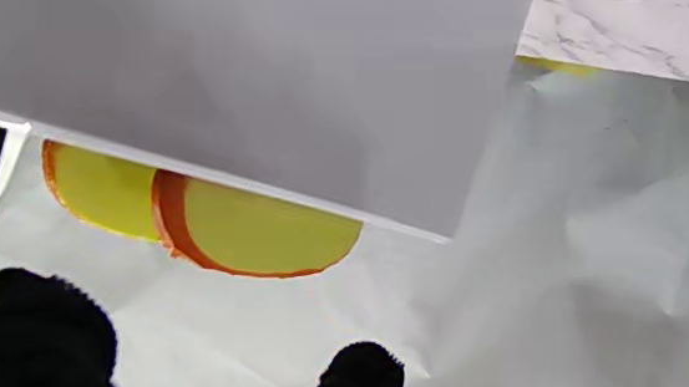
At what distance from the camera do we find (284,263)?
25.9 cm

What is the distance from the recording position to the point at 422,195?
26.3cm

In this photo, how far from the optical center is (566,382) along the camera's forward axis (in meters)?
0.780

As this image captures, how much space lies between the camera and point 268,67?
0.191 meters

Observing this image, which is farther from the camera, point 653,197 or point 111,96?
point 653,197

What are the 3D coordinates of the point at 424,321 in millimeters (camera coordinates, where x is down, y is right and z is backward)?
(166, 106, -878)

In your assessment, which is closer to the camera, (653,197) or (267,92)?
(267,92)

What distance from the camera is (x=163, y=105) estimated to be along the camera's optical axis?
173mm

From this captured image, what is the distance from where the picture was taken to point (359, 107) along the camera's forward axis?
22.1 centimetres

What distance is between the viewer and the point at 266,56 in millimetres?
189

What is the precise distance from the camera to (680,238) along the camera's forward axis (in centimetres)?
76.1

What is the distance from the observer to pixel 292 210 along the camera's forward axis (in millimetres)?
249

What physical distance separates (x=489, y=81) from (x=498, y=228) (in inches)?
23.97

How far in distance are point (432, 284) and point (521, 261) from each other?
0.117m

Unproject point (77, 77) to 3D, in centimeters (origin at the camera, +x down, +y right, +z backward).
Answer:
(-2.6, -5.9, -16.0)

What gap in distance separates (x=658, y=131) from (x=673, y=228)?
4.86 inches

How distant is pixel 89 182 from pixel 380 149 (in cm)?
9.8

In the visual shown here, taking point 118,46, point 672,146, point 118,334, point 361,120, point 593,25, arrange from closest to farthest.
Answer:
point 118,46
point 361,120
point 593,25
point 672,146
point 118,334

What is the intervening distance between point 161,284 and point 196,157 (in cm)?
81.0

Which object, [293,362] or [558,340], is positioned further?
[293,362]

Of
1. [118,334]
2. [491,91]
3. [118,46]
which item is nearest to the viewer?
[118,46]

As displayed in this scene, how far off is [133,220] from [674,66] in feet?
1.306

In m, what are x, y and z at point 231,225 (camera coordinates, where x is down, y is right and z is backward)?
(0.011, -0.037, -0.234)
